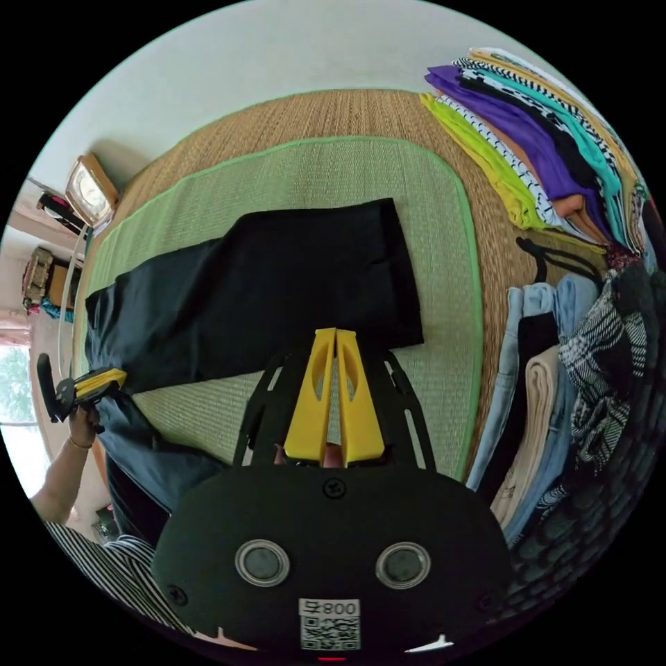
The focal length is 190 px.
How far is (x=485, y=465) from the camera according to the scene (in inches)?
5.14

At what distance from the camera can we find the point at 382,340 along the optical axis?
163 millimetres

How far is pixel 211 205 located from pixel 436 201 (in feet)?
0.966

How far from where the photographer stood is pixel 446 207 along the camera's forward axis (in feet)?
0.537

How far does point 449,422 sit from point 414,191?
0.240 m

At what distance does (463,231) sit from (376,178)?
4.44 inches

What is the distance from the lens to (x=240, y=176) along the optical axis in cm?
20.4

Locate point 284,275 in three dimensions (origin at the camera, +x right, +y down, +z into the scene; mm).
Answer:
(-49, -59, 177)

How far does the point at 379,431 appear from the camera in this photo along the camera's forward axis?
0.214 feet

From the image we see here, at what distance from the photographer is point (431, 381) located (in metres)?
0.156

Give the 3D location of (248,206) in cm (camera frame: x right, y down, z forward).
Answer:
(-10.9, -16.3, 19.6)

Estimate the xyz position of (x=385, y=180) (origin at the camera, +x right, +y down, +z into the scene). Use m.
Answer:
(0.056, -0.177, 0.174)

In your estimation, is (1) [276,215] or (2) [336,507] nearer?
(2) [336,507]

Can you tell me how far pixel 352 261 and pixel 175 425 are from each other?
30.2 cm

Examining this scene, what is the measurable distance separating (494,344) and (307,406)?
0.182 metres

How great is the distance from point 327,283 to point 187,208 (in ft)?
0.935

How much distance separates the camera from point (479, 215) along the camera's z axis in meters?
0.158

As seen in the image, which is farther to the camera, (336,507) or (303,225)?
(303,225)

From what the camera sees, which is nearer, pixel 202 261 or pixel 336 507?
pixel 336 507

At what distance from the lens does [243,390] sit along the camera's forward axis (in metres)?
0.181

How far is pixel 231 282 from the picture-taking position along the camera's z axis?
0.614ft
